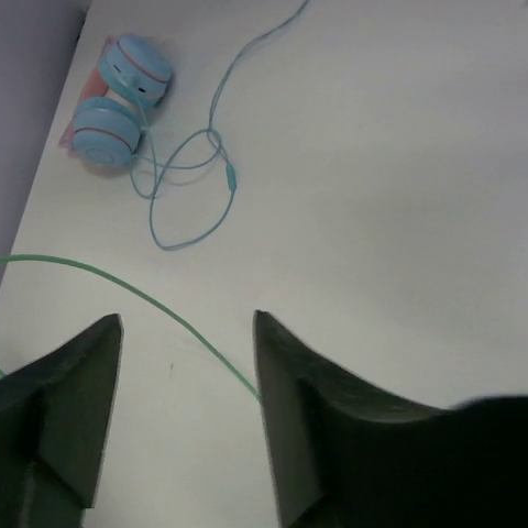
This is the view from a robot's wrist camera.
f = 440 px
forward TCP travel left to the headphones seen at column 132, row 68:
14.9 inches.
the headphones seen at column 132, row 68 left or right of hand:
Left.
